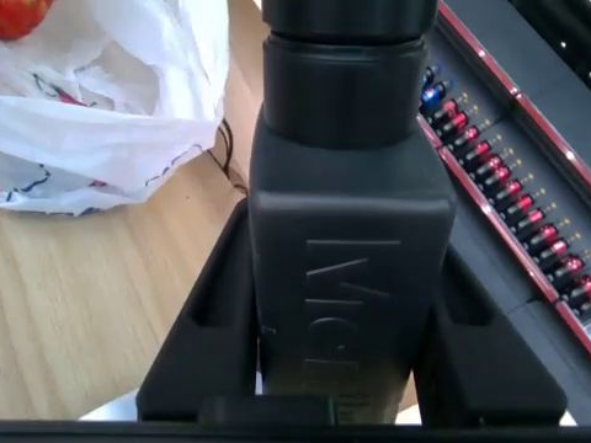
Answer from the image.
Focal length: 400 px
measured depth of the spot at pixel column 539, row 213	159 cm
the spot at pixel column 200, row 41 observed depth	35 cm
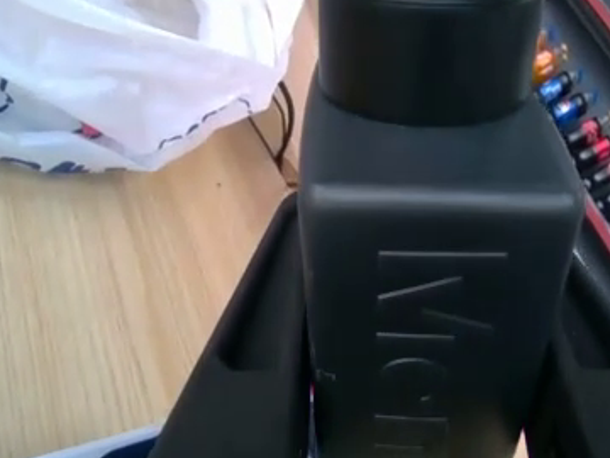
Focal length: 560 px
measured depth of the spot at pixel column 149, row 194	29 cm
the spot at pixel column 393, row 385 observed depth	8 cm
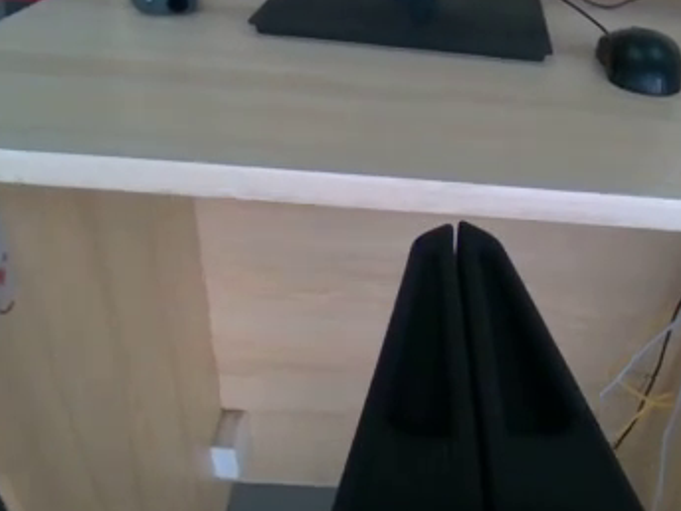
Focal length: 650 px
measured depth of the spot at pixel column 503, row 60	45 cm
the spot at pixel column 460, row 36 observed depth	47 cm
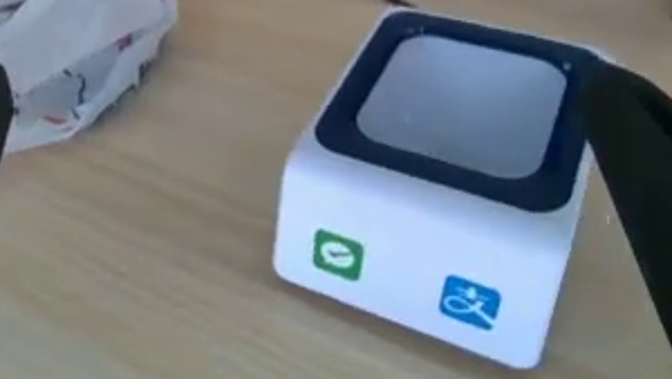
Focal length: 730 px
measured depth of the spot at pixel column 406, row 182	24 cm
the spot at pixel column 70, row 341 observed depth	26 cm
